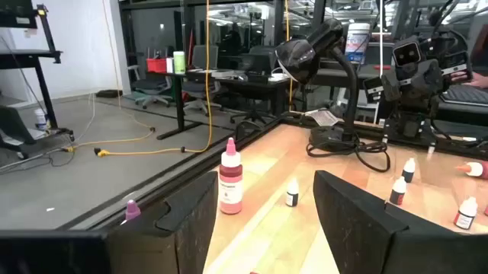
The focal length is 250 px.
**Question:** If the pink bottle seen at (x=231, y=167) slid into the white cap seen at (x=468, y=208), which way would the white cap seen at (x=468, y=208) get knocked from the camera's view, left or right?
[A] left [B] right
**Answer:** [B]

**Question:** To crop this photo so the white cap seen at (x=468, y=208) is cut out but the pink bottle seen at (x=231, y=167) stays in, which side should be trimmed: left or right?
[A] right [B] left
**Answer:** [A]

